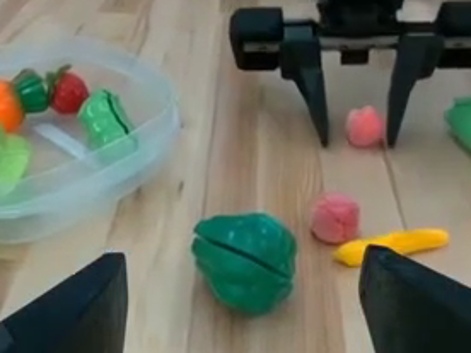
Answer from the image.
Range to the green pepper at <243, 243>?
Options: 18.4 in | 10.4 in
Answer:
10.4 in
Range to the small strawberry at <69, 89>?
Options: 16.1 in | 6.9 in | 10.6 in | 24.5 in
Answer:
16.1 in
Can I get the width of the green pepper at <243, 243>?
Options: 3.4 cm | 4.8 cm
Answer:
4.8 cm
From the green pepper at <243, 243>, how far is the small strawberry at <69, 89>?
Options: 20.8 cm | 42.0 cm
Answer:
20.8 cm
